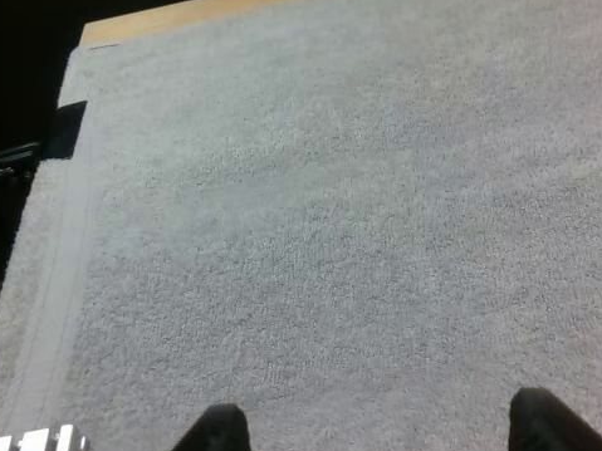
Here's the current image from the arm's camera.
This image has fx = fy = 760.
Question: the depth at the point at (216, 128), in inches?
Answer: Roughly 22.0 inches from the viewpoint.

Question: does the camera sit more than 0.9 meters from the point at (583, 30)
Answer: No.

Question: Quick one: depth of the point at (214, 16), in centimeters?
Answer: Estimated at 68.0 centimeters.

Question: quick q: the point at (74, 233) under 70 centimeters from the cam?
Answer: Yes.

